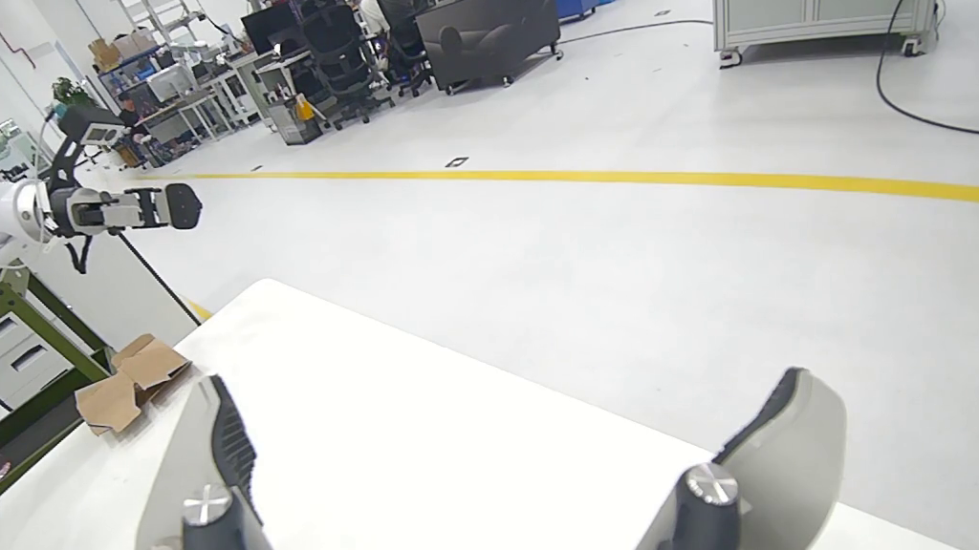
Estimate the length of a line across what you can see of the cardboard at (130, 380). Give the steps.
Real size ~ 14.1 cm
Endpoints: (87, 424), (167, 345)
Size in pixels = sqrt((167 - 87)**2 + (424 - 345)**2) = 112 px
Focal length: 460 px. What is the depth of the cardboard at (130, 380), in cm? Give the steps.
Depth = focal length * real size / size in pixels = 460 * 14.1 / 112 = 57.9 cm
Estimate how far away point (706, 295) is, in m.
1.313
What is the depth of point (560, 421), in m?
0.399
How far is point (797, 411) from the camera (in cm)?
7.9
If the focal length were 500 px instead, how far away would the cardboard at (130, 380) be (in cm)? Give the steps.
Depth = focal length * real size / size in pixels = 500 * 14.1 / 112 = 62.9 cm
